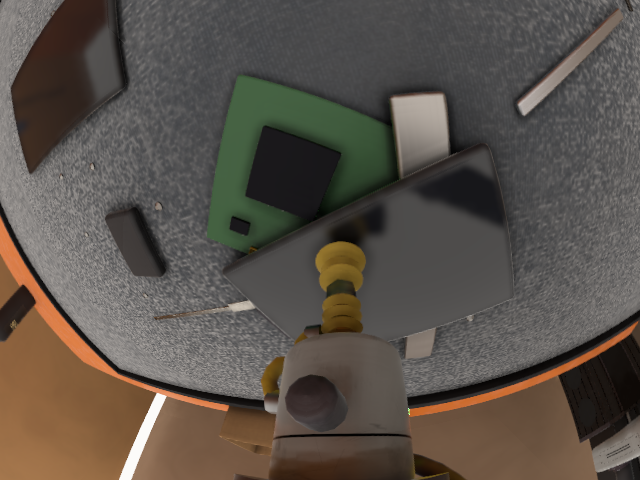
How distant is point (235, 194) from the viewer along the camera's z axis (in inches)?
5.65

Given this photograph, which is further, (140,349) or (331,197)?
(140,349)

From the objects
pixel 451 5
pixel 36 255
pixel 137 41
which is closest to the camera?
pixel 451 5

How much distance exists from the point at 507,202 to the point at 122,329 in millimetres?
492

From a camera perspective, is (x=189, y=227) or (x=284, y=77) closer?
(x=284, y=77)

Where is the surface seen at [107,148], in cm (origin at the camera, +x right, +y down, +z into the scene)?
(-16.5, -7.1, 13.6)

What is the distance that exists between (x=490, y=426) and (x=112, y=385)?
2531 mm

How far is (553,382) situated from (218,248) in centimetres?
193.3

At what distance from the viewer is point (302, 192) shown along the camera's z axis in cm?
13.3

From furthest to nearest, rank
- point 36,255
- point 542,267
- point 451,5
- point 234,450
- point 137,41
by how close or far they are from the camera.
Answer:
1. point 234,450
2. point 36,255
3. point 542,267
4. point 137,41
5. point 451,5

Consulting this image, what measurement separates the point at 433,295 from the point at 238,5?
0.20m

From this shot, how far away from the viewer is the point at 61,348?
2.921ft

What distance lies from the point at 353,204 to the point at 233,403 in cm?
38.8

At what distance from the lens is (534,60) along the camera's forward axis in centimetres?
7.6

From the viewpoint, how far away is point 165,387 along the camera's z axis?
15.06 inches

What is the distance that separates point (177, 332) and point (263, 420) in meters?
0.21

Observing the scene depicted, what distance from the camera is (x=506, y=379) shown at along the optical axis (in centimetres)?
23.1

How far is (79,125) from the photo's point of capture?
125 mm

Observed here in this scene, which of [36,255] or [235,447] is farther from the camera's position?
[235,447]

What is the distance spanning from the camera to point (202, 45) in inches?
3.86

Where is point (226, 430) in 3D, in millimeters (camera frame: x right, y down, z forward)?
(-157, 319, 314)

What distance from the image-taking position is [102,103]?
0.11 meters

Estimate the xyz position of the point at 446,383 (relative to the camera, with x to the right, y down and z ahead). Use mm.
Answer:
(157, 178, 248)
